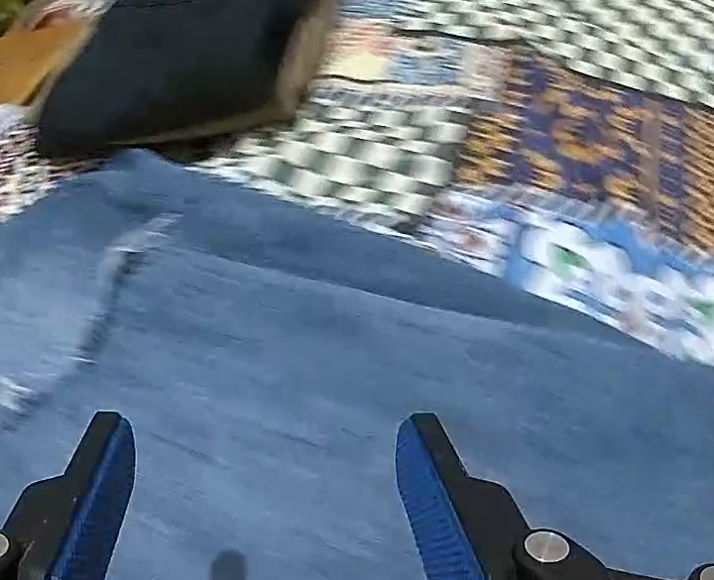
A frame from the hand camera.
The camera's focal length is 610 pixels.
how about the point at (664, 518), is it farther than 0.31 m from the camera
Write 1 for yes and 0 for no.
0
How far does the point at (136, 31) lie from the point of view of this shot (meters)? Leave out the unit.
0.453
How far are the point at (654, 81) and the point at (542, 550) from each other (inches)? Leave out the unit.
14.3
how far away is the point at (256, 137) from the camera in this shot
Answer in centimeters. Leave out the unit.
39.8
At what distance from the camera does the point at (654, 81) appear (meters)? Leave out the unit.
0.351
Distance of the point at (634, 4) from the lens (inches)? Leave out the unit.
16.0
